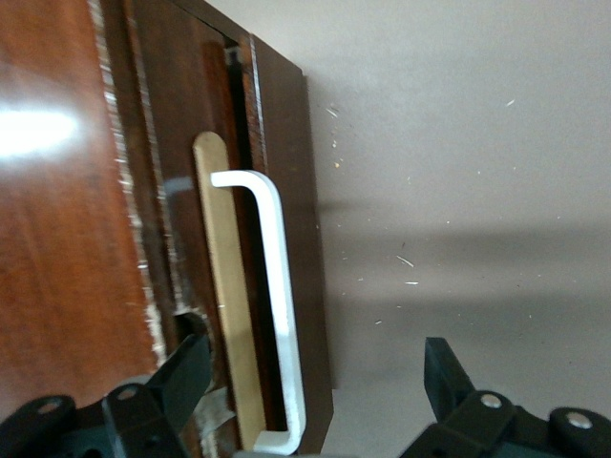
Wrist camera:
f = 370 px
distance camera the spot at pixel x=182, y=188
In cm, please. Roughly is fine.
17 centimetres.
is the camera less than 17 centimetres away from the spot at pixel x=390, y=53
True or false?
False.
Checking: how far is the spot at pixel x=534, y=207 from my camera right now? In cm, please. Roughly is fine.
The spot at pixel x=534, y=207 sits about 29 centimetres away.
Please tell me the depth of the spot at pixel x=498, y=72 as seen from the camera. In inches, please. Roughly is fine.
Approximately 11 inches.
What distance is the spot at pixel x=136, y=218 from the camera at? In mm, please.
It's about 146 millimetres away.
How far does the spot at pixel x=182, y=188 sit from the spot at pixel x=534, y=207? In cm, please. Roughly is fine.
roughly 27 centimetres
